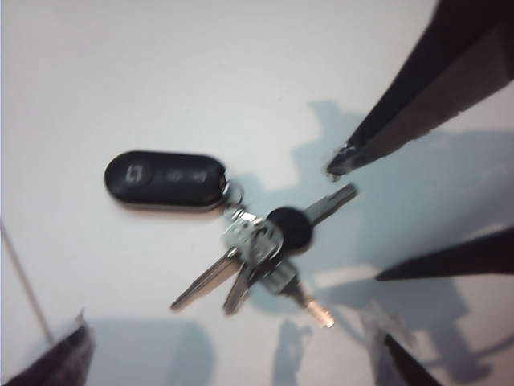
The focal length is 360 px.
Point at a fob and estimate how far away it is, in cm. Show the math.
Position in the image: (141, 178)
Edge pixels: (104, 176), (228, 184)
Span in pixels = √((228 - 104)² + (184 - 176)²) = 124 px
Physical span ≈ 6.9 cm
Distance = focal length × physical span / span in pixels = 360 × 6.9 / 124 = 20.0 cm
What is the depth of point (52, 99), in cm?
23.9
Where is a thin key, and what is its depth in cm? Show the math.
Position in the image: (230, 256)
Edge pixels: (174, 309), (237, 250)
Span in pixels = √((237 - 174)² + (309 - 250)²) = 86 px
Physical span ≈ 4.4 cm
Distance = focal length × physical span / span in pixels = 360 × 4.4 / 86 = 18.4 cm
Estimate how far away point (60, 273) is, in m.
0.19
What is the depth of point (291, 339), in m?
0.18
